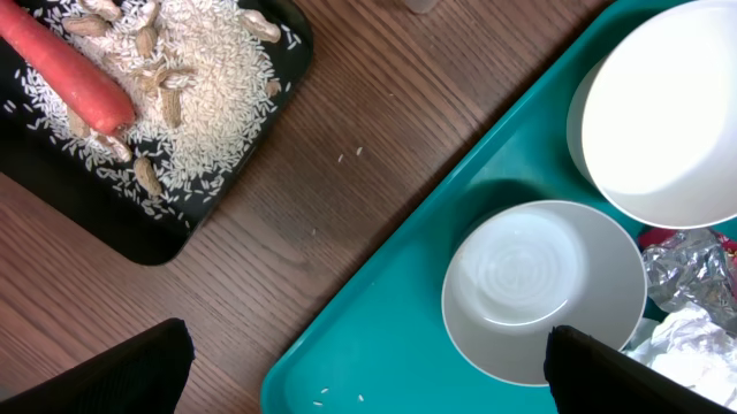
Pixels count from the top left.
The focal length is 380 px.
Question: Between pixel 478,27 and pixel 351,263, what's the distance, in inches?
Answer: 7.1

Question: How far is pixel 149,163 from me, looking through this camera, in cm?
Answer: 25.9

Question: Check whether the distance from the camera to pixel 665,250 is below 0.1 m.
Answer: nope

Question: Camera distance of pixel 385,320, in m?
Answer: 0.281

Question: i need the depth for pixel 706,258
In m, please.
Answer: 0.242

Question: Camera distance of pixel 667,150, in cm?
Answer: 23.3

